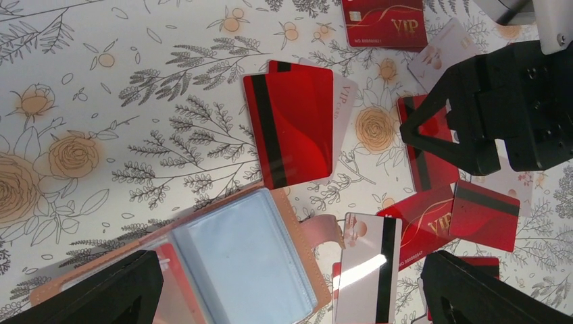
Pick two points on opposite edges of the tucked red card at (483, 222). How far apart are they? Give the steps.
True size ≈ 5.3 cm
Edges: (478, 243), (492, 191)
Size in pixels = √((492 − 478)² + (243 − 191)²) = 54 px
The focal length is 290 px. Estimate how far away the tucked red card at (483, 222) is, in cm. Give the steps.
Depth = focal length × true size ÷ size in pixels = 290 × 5.3 ÷ 54 = 28.5 cm
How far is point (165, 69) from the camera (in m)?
0.200
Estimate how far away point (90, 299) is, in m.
0.064
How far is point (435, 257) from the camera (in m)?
0.086
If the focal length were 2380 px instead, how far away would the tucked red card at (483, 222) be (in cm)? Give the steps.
Depth = focal length × true size ÷ size in pixels = 2380 × 5.3 ÷ 54 = 233.6 cm
